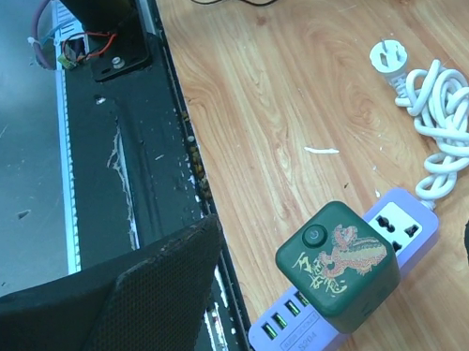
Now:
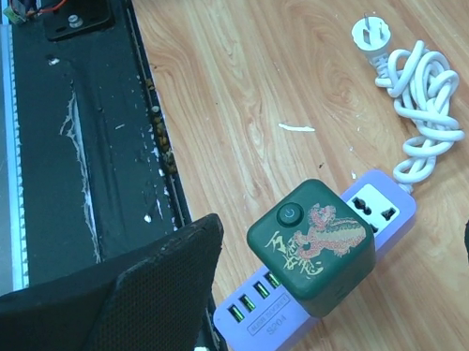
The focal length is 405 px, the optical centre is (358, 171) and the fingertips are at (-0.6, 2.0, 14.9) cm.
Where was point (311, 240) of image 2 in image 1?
[335, 260]
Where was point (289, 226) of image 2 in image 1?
[314, 246]
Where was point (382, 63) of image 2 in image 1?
[400, 83]
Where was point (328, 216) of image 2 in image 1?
[351, 236]
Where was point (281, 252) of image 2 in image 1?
[307, 272]
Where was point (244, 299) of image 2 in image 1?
[276, 318]
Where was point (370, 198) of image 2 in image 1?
[393, 216]
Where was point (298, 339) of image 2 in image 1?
out of view
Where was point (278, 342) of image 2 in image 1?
out of view
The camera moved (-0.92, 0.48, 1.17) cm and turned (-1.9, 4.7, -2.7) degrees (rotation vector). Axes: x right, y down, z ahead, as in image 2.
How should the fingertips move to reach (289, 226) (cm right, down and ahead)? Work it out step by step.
In image 1: (314, 246)
Lens distortion: small
Without the rotation = (314, 246) rotated by (1.9, -4.7, 2.7) degrees = (277, 230)
Parallax in x = 277 - 289 = -12 px
Pixels from centre = 277 - 358 = -81 px
Depth = (focal length × move right - pixels from centre × move ahead) / parallax = (405 × (-0.92) - (-81) × 1.17) / (-12) = (-372.6 - (-94.77)) / (-12) = -277.83 / (-12) = 23.2 cm
Right of the camera = (x - centre x) × depth / focal length = (289 - 358) × 23.2 / 405 = -4.0 cm
Down from the camera = (y - centre y) × depth / focal length = (226 - 171) × 23.2 / 405 = 3.2 cm
From the fingertips = (right, down, depth) - fingertips = (-4.0, 3.2, 23.2) - (-0.6, 2.0, 14.9) = (-3.4, 1.2, 8.3) cm
If I closed now, would that point be between the fingertips? no
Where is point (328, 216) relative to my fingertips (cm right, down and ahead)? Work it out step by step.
In image 1: (351, 236)
Lens distortion: small, but the shift is too small to rely on once the turn is undone
Estimated depth ≈ 22.9 cm
Right of the camera = (x - centre x) × depth / focal length = (328 - 358) × 22.9 / 405 = -1.7 cm
Down from the camera = (y - centre y) × depth / focal length = (216 - 171) × 22.9 / 405 = 2.5 cm
From the fingertips = (right, down, depth) - fingertips = (-1.7, 2.5, 22.9) - (-0.6, 2.0, 14.9) = (-1.1, 0.5, 8.0) cm
If I closed now, would that point be between the fingertips? no
